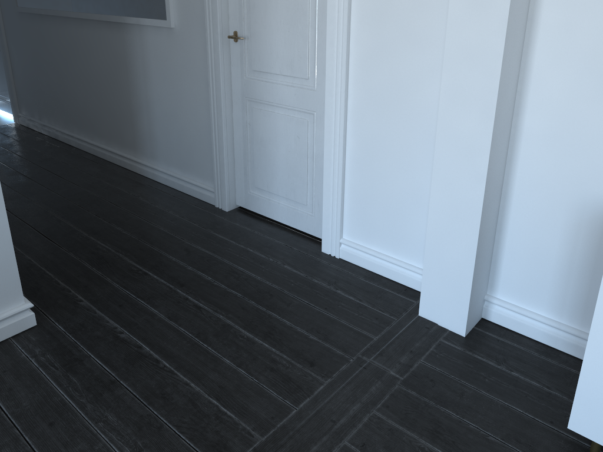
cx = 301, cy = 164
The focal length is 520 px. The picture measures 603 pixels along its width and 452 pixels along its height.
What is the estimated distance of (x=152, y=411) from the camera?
184cm

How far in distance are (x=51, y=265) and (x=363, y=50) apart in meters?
1.98

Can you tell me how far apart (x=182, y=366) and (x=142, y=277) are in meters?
0.73

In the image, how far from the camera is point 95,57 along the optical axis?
409cm

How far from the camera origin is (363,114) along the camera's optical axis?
8.31ft

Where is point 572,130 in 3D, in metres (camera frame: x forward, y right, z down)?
(1.93, 1.01, -0.13)

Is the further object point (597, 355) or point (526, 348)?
point (526, 348)

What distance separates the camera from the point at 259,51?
117 inches

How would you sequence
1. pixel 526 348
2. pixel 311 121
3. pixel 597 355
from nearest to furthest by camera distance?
pixel 597 355 < pixel 526 348 < pixel 311 121

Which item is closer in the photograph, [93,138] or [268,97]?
[268,97]

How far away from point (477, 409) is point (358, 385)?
1.40ft

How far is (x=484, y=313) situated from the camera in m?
2.34

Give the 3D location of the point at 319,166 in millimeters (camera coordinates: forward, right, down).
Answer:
(2881, 100, 11)

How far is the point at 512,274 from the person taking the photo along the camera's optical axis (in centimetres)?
223

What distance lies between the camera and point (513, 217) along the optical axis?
2161mm

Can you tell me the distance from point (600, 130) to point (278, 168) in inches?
68.5

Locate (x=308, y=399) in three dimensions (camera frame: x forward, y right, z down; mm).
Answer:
(1897, 25, 863)

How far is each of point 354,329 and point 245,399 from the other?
0.59 metres

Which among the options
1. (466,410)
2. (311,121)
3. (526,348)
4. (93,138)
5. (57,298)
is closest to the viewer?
(466,410)

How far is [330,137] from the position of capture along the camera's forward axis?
8.76ft

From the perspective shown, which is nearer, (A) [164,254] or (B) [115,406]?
(B) [115,406]

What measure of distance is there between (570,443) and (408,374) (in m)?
0.57

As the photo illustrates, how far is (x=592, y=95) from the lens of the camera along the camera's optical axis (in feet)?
6.09
